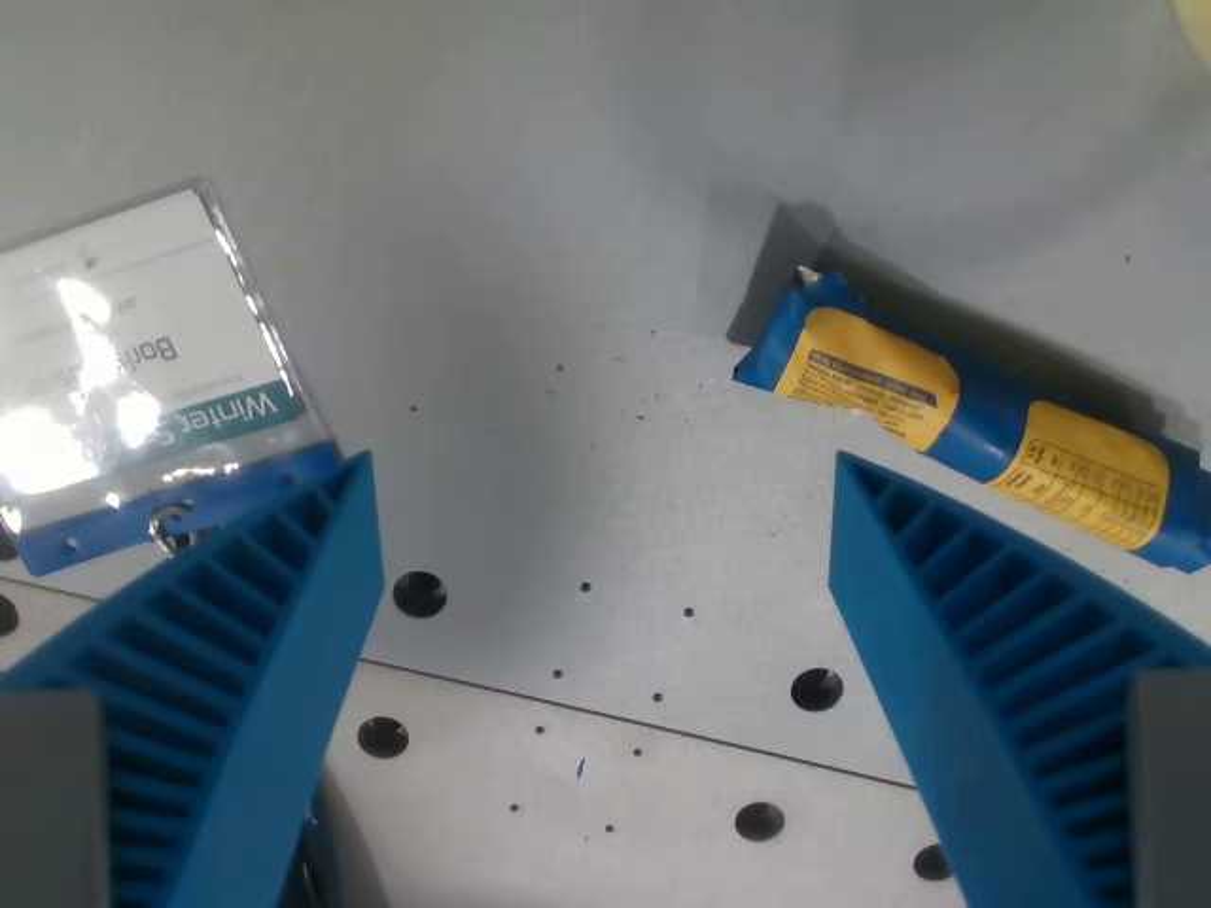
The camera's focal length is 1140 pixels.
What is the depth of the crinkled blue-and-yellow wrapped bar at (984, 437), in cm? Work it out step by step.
Physical size ≈ 3.2 cm
Opposite edges: (968, 474), (1013, 372)
Apparent size = √((1013 - 968)² + (474 - 372)²) = 111 px
Distance from the camera = focal length · physical size / apparent size = 1140 · 3.2 / 111 = 32.9 cm
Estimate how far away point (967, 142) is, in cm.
32.0
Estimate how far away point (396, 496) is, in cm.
36.8
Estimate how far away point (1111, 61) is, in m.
0.31
